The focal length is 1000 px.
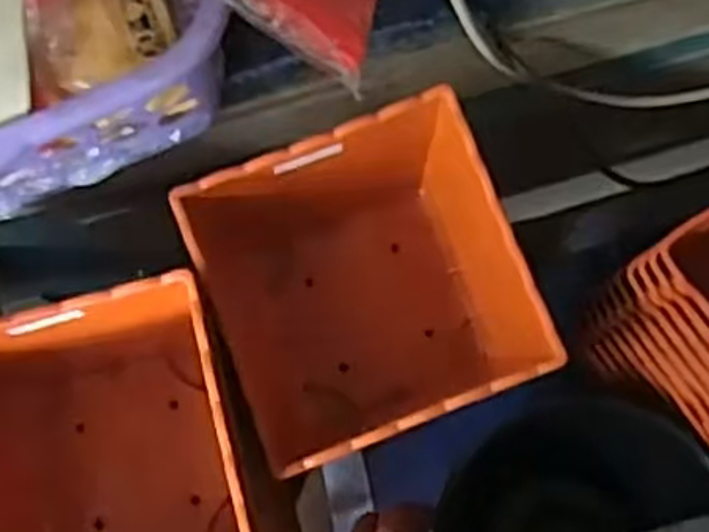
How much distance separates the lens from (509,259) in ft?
1.91

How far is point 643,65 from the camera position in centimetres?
77.9

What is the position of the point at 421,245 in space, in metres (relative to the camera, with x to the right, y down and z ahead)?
(0.048, -0.015, 0.723)

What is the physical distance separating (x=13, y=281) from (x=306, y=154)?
0.29 metres

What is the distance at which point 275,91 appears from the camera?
0.62 metres

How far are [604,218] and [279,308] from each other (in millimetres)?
347

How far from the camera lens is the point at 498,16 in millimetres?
633

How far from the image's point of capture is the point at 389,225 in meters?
0.72

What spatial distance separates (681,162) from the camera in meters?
0.94

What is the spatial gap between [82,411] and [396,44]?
32.7cm

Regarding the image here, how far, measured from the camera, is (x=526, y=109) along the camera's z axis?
0.99 metres

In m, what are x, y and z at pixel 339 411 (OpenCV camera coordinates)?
(-0.011, 0.105, 0.716)

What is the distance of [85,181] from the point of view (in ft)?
1.86

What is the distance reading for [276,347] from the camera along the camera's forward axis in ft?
2.34

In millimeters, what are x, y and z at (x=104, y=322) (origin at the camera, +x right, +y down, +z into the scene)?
(-141, 32, 564)

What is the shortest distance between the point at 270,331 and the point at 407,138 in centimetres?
16.8
